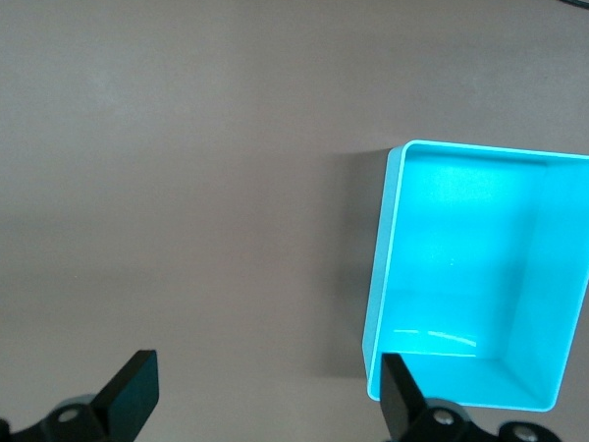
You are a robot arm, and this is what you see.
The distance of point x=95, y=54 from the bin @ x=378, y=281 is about 46.3 cm.
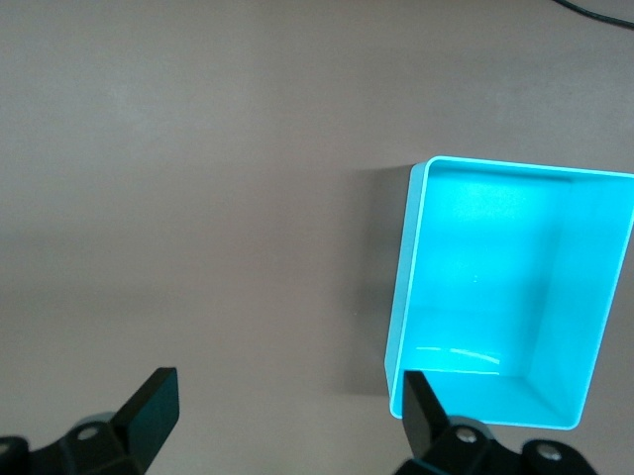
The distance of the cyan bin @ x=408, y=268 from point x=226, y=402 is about 35.4 cm.
